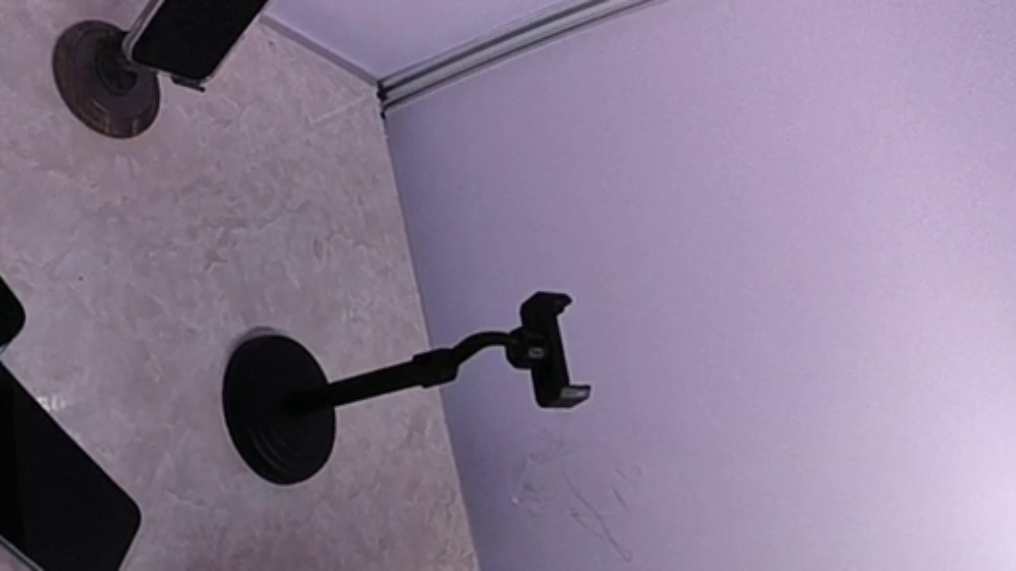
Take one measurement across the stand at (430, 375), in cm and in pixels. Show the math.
Physical size ~ 23.1 cm
Opposite edges: (227, 420), (562, 347)
Size in pixels = sqrt((562 - 227)**2 + (420 - 347)**2) = 343 px
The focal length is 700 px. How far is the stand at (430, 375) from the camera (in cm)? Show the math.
Depth = focal length * physical size / size in pixels = 700 * 23.1 / 343 = 47.1 cm
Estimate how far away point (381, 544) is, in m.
0.591
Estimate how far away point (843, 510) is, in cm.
63.2
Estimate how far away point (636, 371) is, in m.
0.739
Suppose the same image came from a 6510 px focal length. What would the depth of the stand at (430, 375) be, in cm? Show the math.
Depth = focal length * physical size / size in pixels = 6510 * 23.1 / 343 = 438.4 cm
